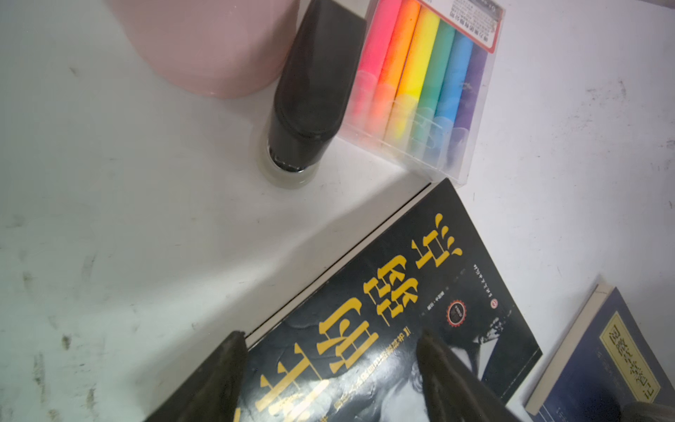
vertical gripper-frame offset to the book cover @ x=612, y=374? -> down 11.9 centimetres
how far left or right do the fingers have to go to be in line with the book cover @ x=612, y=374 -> right 23.5 centimetres
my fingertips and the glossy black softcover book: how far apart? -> 4.9 centimetres
